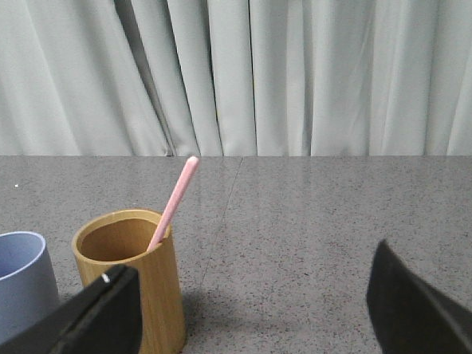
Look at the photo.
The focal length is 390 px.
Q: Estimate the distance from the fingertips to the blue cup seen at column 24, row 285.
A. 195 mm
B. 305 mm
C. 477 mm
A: B
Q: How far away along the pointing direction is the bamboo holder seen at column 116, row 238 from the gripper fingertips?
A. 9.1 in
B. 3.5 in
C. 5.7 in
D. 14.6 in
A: A
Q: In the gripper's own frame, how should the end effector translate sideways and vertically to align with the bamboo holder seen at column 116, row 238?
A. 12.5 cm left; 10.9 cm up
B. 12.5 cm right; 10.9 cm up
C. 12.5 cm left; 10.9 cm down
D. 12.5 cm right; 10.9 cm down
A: C
